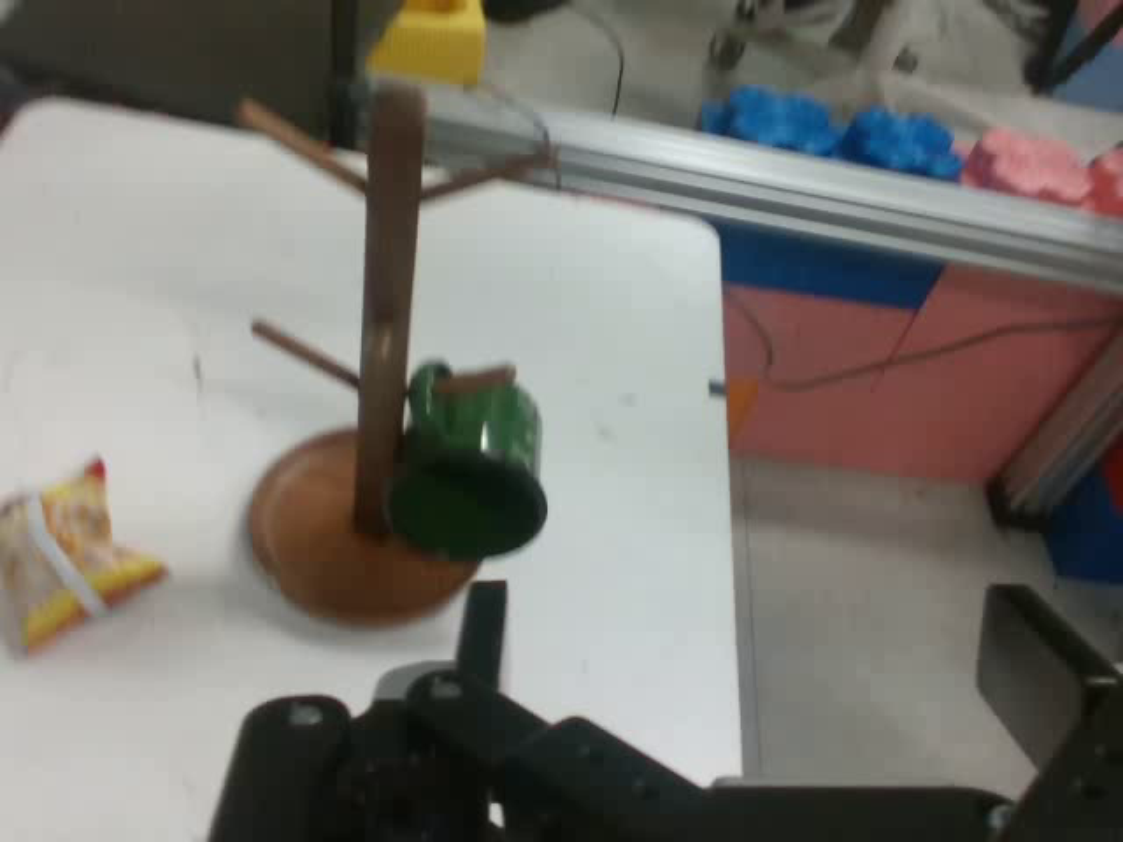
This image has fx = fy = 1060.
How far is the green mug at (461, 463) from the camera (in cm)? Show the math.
True span ≈ 7.3 cm
Edges: (401, 452), (537, 479)
Span in pixels = √((537 − 401)² + (479 − 452)²) = 139 px
Depth = focal length × true span ÷ span in pixels = 1060 × 7.3 ÷ 139 = 55.7 cm
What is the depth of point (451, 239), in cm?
86.0
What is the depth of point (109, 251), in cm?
78.4
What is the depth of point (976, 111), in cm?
220.7
